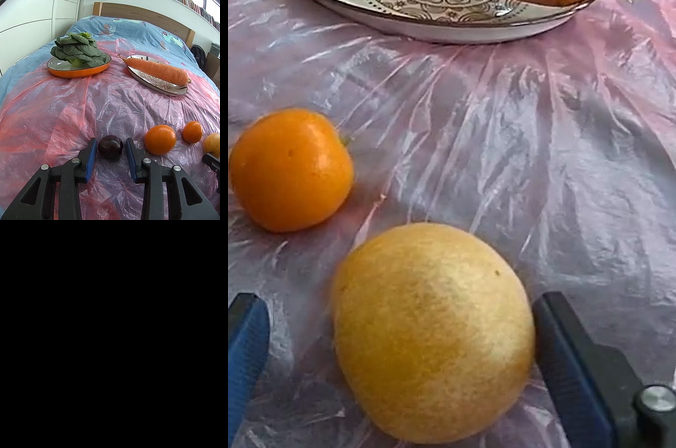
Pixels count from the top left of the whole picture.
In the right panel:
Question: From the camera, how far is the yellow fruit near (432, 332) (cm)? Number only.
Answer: 9

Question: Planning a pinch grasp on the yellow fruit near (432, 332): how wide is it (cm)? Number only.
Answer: 4

